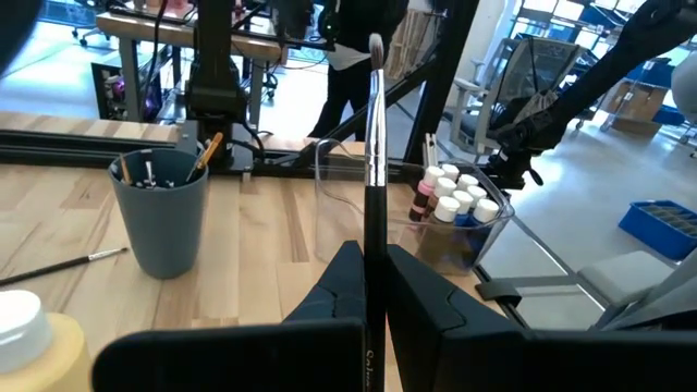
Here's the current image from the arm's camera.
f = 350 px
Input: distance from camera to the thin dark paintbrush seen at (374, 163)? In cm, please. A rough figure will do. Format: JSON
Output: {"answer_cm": 9}
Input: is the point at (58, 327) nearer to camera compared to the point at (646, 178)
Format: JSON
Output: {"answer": true}
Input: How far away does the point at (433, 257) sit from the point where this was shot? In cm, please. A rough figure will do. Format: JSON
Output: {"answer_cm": 46}
